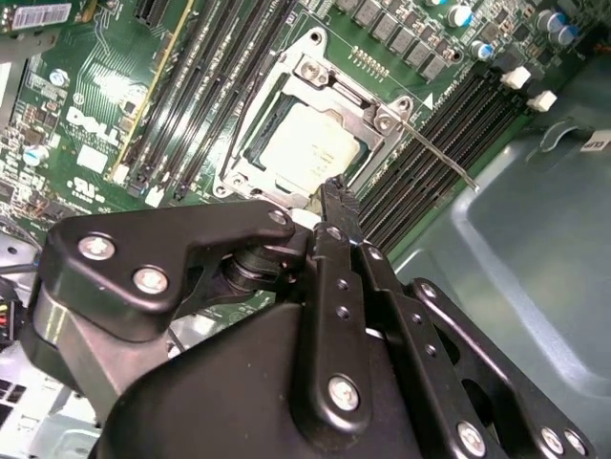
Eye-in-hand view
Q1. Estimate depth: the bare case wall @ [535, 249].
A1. 171 millimetres

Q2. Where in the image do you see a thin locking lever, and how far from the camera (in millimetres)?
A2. [446, 159], 208 millimetres

